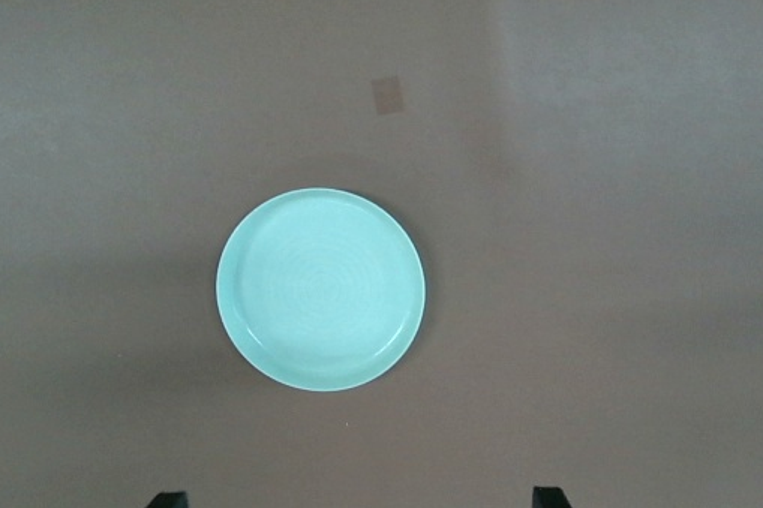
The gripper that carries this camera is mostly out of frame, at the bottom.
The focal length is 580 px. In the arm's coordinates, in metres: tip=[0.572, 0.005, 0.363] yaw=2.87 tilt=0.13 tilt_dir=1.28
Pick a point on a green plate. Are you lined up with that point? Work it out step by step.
Green plate: at (321, 288)
Spot straight below the gripper: (389, 263)
Gap right in the picture: about -0.063 m
Gap up in the picture: about -0.023 m
Picture right, in the arm's axes = (cos(yaw), sin(yaw)) = (cos(2.87), sin(2.87)) = (-0.963, 0.268)
Picture up, in the arm's axes = (-sin(yaw), cos(yaw)) = (-0.268, -0.963)
Move = gap right * picture right + gap up * picture up = -0.063 * (-0.963, 0.268) + (-0.023) * (-0.268, -0.963) = (0.067, 0.005) m
Target = tip + move = (0.572, 0.005) + (0.067, 0.005) = (0.639, 0.010) m
Distance to move = sqrt(0.067^2 + 0.005^2) = 0.067 m
Lined up (within 0.02 m)? 0.067 >= 0.02, so no
